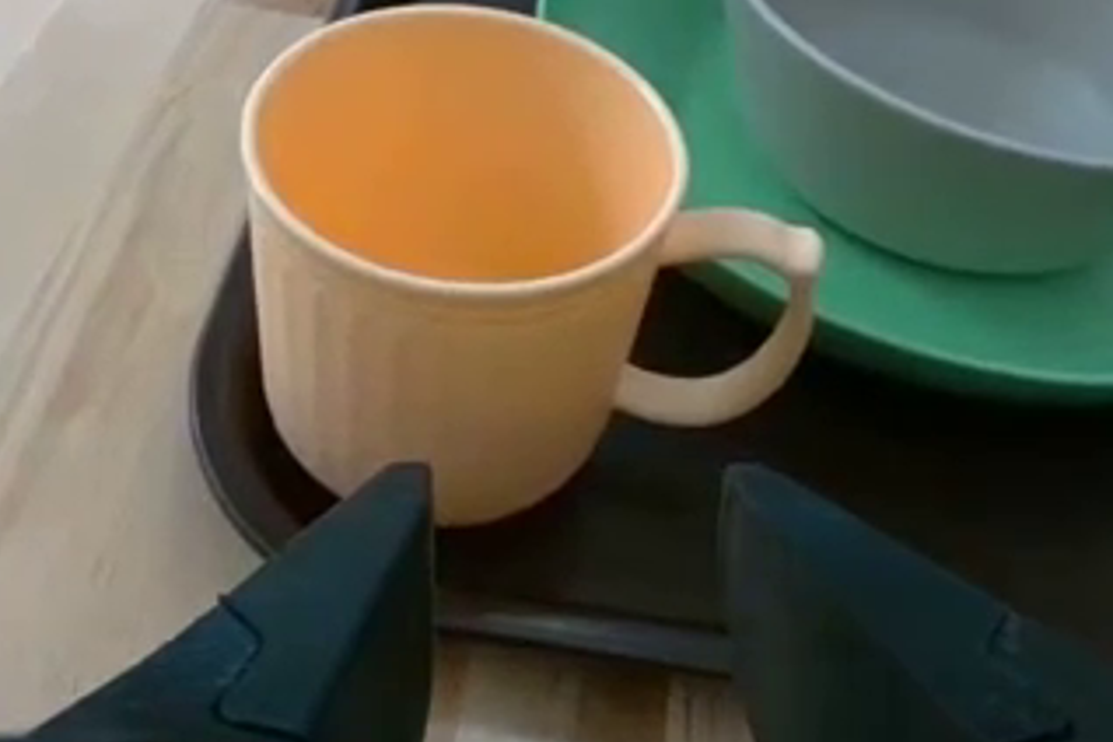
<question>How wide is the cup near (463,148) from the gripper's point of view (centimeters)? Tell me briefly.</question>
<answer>Just about 10.8 cm.</answer>
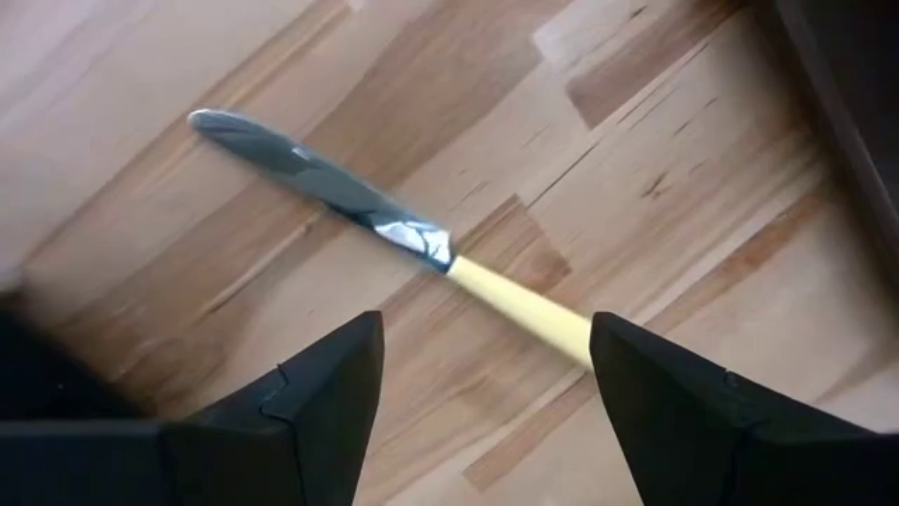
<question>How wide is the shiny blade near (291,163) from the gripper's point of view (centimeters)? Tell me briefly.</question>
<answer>Just about 1.5 cm.</answer>
